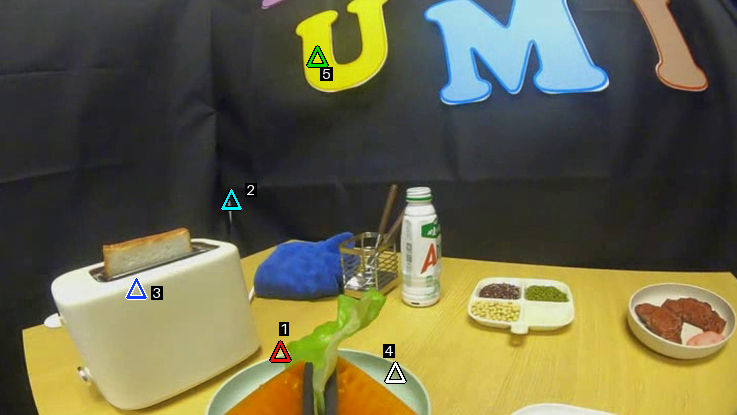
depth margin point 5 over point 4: 50.9 cm.
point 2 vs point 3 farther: Point 2.
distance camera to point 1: 38.8 cm.
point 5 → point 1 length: 81.1 cm.
